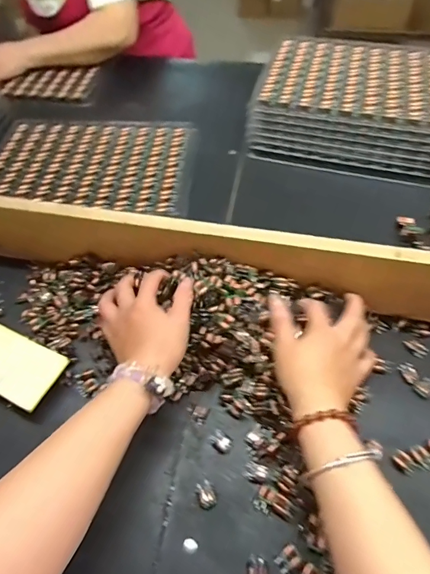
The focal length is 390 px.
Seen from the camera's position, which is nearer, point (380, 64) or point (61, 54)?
point (380, 64)

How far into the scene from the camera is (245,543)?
1.166ft

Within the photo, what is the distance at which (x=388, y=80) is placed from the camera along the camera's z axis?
63.9cm

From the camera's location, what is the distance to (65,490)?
0.28 metres

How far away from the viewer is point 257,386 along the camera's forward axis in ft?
1.37

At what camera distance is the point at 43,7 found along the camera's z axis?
32.90 inches

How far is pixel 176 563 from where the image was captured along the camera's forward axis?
1.136 feet

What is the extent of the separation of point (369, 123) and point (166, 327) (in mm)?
462

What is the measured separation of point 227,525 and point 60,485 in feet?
0.53

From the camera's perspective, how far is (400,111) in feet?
1.92

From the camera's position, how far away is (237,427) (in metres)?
0.41

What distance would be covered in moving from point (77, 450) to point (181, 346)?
0.13m

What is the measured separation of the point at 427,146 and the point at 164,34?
714 mm

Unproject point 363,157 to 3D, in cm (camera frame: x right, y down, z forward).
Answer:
(24.6, -21.5, 65.0)

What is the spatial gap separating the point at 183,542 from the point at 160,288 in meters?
0.24

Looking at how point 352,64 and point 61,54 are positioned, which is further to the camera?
point 61,54

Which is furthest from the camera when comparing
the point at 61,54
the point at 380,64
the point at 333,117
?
the point at 61,54

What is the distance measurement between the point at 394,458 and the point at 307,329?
0.14 m

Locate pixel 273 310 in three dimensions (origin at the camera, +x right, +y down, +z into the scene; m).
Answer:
(0.060, 0.023, 0.410)

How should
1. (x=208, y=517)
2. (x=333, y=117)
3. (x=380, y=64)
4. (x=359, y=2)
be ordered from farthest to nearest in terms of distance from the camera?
(x=359, y=2), (x=380, y=64), (x=333, y=117), (x=208, y=517)

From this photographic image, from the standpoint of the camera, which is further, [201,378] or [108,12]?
[108,12]

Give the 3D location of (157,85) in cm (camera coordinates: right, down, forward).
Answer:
(-13.6, -47.5, 89.7)

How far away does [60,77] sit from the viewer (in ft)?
2.74
